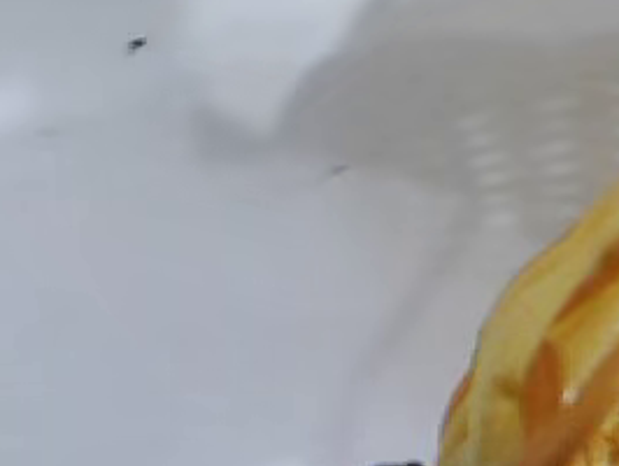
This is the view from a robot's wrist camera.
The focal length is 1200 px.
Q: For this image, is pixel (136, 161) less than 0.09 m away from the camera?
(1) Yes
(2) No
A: 2
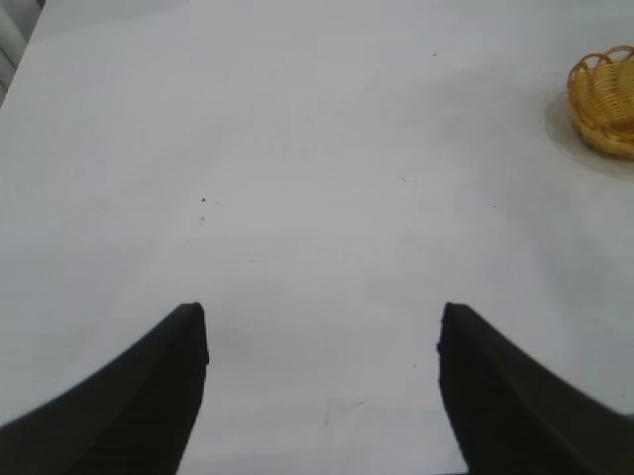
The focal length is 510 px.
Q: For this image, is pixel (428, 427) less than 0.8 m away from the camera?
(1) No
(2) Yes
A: 2
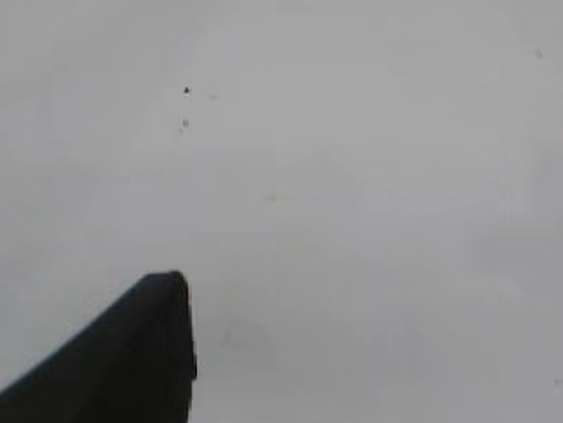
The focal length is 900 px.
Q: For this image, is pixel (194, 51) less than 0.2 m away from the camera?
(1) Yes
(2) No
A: 2
